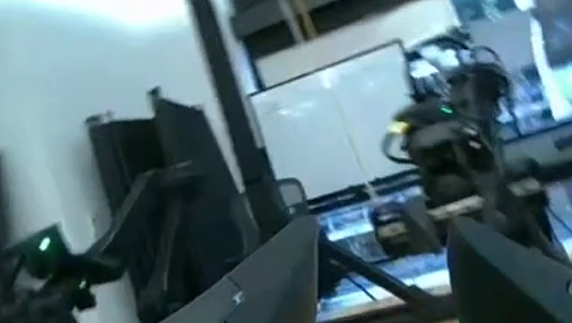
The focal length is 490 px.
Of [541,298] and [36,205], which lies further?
[36,205]

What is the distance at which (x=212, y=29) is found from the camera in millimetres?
804

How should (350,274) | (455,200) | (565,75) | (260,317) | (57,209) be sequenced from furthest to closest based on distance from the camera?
(565,75)
(57,209)
(350,274)
(455,200)
(260,317)

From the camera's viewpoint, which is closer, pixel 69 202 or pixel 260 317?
pixel 260 317

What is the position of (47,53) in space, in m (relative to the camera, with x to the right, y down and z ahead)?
(-1.186, -0.545, 2.615)

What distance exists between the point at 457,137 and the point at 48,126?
2359 mm

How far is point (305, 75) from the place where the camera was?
3.415 m

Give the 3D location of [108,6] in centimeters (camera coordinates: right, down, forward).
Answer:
(-106.2, -94.1, 310.9)

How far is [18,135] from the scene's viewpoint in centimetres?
239.9

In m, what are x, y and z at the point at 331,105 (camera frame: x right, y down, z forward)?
(0.320, -0.383, 3.360)

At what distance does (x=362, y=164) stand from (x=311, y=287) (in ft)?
10.689

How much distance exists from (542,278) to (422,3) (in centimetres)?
347.8

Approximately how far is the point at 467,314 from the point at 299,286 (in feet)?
0.113

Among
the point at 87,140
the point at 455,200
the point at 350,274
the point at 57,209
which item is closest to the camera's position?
the point at 455,200

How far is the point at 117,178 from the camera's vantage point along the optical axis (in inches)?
104.68

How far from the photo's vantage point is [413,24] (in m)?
3.280

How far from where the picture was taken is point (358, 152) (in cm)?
331.2

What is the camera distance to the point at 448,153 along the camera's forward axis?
0.499m

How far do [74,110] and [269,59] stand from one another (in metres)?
1.466

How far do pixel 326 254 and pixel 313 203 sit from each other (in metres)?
2.666

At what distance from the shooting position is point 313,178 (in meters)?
3.447

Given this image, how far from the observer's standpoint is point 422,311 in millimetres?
740

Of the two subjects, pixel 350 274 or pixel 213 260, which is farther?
pixel 213 260
